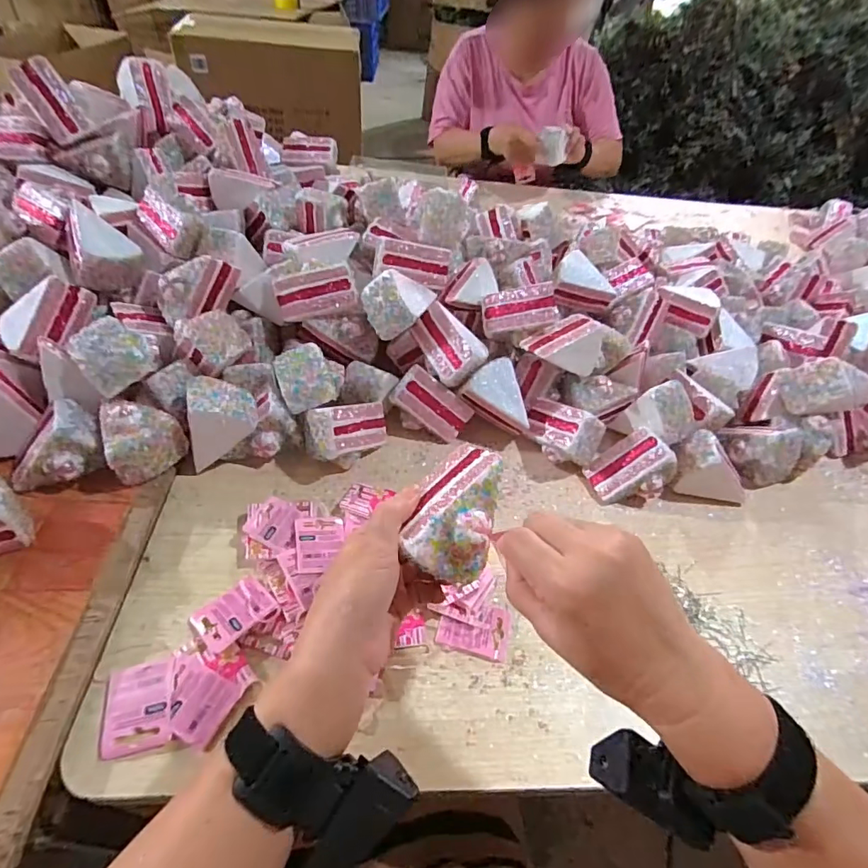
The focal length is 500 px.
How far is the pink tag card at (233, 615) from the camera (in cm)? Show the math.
Endpoints: (194, 641), (266, 588)
Physical size ≈ 7.5 cm
Apparent size = √((266 - 194)² + (641 - 588)²) = 89 px
Depth = focal length · physical size / apparent size = 500 · 7.5 / 89 = 42.1 cm
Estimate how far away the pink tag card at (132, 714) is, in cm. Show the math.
Endpoints: (136, 664), (136, 755)
Physical size ≈ 6.7 cm
Apparent size = 755 - 664 = 91 px
Depth = focal length · physical size / apparent size = 500 · 6.7 / 91 = 36.8 cm
